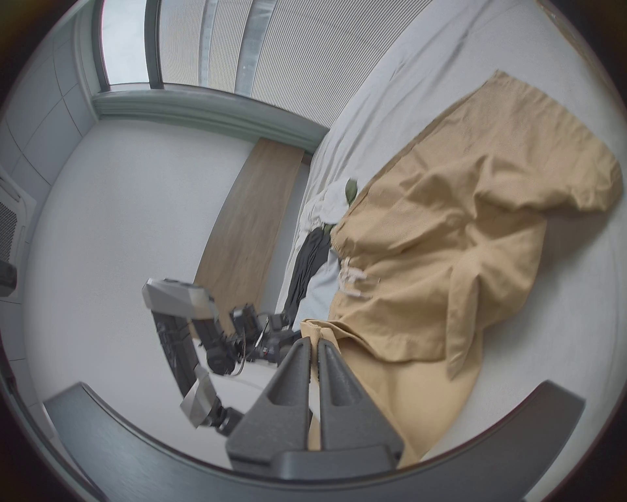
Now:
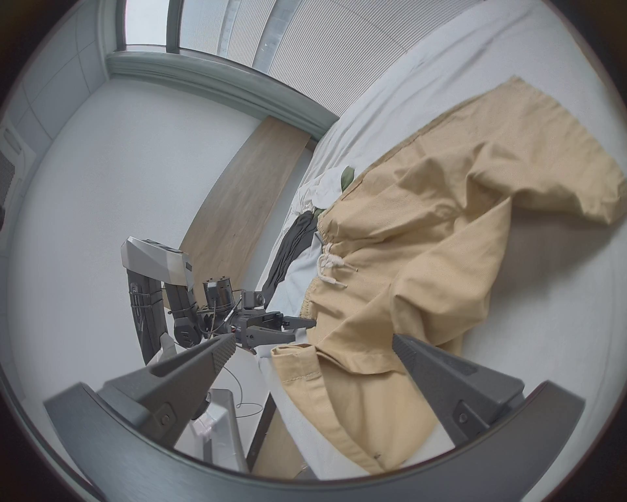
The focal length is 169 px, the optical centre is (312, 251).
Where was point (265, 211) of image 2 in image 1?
[273, 231]
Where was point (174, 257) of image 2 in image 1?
[196, 293]
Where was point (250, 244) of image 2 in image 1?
[263, 265]
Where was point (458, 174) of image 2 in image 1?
[464, 188]
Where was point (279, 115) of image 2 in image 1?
[271, 135]
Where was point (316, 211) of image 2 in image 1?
[326, 226]
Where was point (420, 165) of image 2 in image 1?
[425, 181]
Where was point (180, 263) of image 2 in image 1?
[203, 297]
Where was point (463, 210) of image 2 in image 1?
[474, 220]
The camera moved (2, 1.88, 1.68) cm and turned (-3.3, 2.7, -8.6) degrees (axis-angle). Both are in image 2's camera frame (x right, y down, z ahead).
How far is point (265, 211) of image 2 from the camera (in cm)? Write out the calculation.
In image 1: (273, 231)
Lens distortion: small
Corrected for the turn = (273, 231) rotated by (3.3, -2.7, 8.6) degrees = (268, 214)
Disparity in x = 268 - 265 = 3 px, too small to triangulate
Depth ≈ 98.5 cm
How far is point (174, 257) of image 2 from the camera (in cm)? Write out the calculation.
In image 1: (196, 293)
Lens distortion: too large to triangulate
Depth ≈ 26.2 cm
